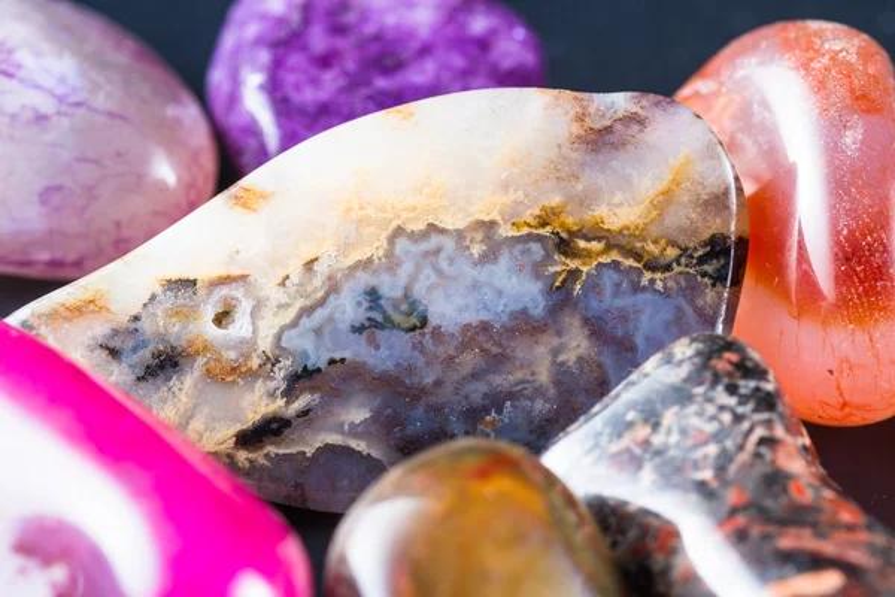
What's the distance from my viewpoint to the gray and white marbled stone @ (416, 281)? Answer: Approx. 8 cm
